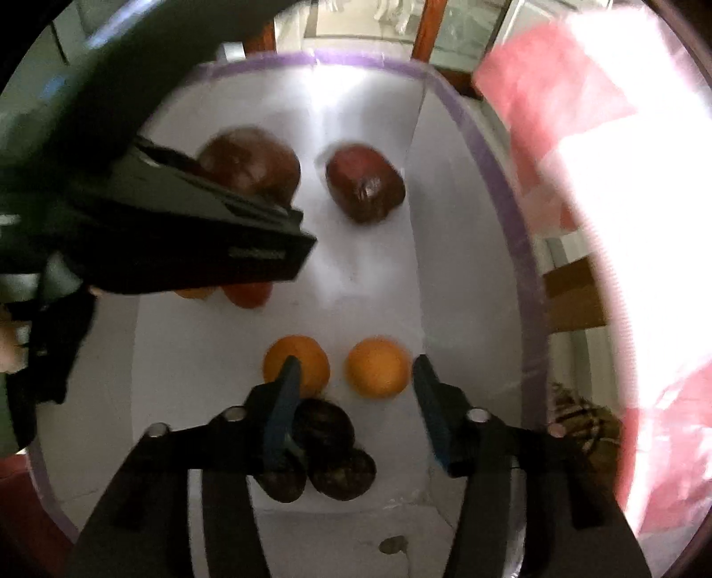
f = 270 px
(1) What's the z-distance of point 366,245 from the camera? Use cm.
Solution: 20.8 cm.
(2) Tell me the distance from the camera to point 277,516. Use cm.
Solution: 14.0 cm.
(3) Along the viewing direction, how far away is point 455,165? Use cm.
Solution: 13.6 cm.
